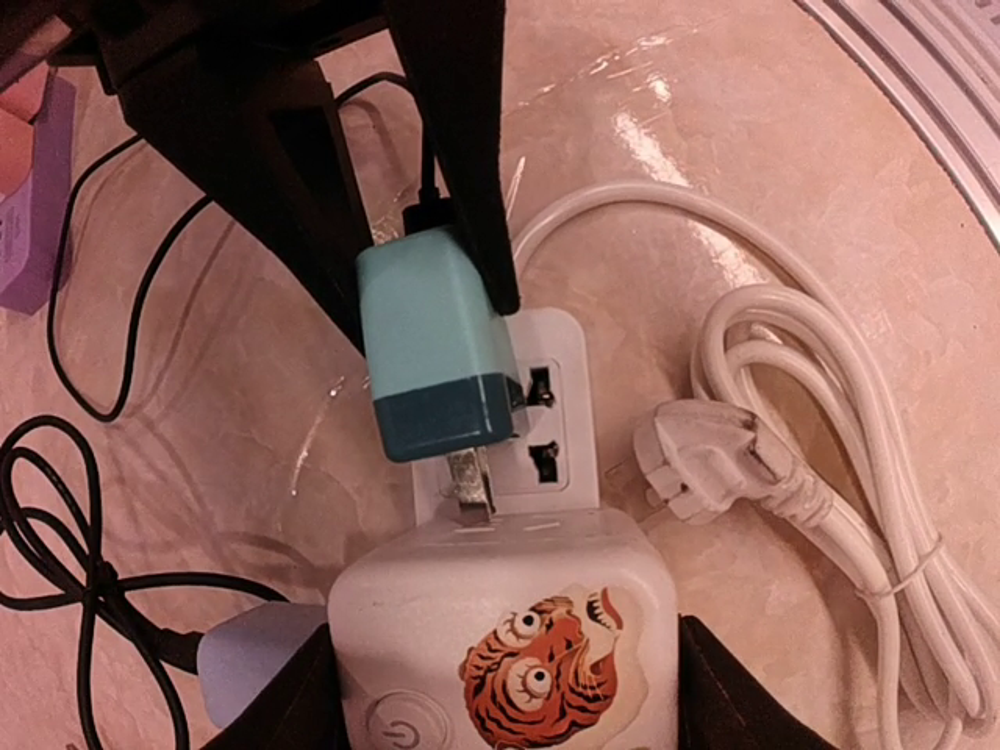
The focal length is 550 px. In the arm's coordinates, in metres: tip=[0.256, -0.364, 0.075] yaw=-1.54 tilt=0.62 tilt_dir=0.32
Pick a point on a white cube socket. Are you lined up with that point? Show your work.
White cube socket: at (500, 627)
Spot straight below the gripper: (508, 649)
Offset right in the image ≈ 0.002 m
Offset up in the image ≈ 0.011 m
Image right, in the arm's axes = (cos(yaw), sin(yaw)) = (cos(-1.54), sin(-1.54)) = (0.031, -1.000)
Image up, in the arm's axes = (-sin(yaw), cos(yaw)) = (1.000, 0.031)
Move = offset right * image right + offset up * image up = 0.002 * (0.031, -1.000) + 0.011 * (1.000, 0.031) = (0.011, -0.002) m
Target = tip + move = (0.256, -0.364) + (0.011, -0.002) = (0.267, -0.366) m
Distance to move = sqrt(0.011^2 + (-0.002)^2) = 0.011 m
Lined up (within 0.02 m)? 0.011 < 0.02, so yes
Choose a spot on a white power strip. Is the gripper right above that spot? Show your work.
White power strip: at (553, 391)
Spot straight below the gripper: (508, 649)
Offset right in the image ≈ 0.005 m
Offset up in the image ≈ 0.052 m
Image right, in the arm's axes = (cos(yaw), sin(yaw)) = (cos(-1.54), sin(-1.54)) = (0.031, -1.000)
Image up, in the arm's axes = (-sin(yaw), cos(yaw)) = (1.000, 0.031)
Move = offset right * image right + offset up * image up = 0.005 * (0.031, -1.000) + 0.052 * (1.000, 0.031) = (0.052, -0.003) m
Target = tip + move = (0.256, -0.364) + (0.052, -0.003) = (0.308, -0.367) m
Distance to move = sqrt(0.052^2 + (-0.003)^2) = 0.052 m
Lined up (within 0.02 m)? 0.052 >= 0.02, so no
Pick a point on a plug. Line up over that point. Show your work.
Plug: at (438, 336)
Spot straight below the gripper: (508, 649)
Offset right in the image ≈ -0.013 m
Offset up in the image ≈ 0.059 m
Image right, in the arm's axes = (cos(yaw), sin(yaw)) = (cos(-1.54), sin(-1.54)) = (0.031, -1.000)
Image up, in the arm's axes = (-sin(yaw), cos(yaw)) = (1.000, 0.031)
Move = offset right * image right + offset up * image up = -0.013 * (0.031, -1.000) + 0.059 * (1.000, 0.031) = (0.059, 0.015) m
Target = tip + move = (0.256, -0.364) + (0.059, 0.015) = (0.315, -0.349) m
Distance to move = sqrt(0.059^2 + 0.015^2) = 0.061 m
Lined up before moving (within 0.02 m)? 0.061 >= 0.02, so no
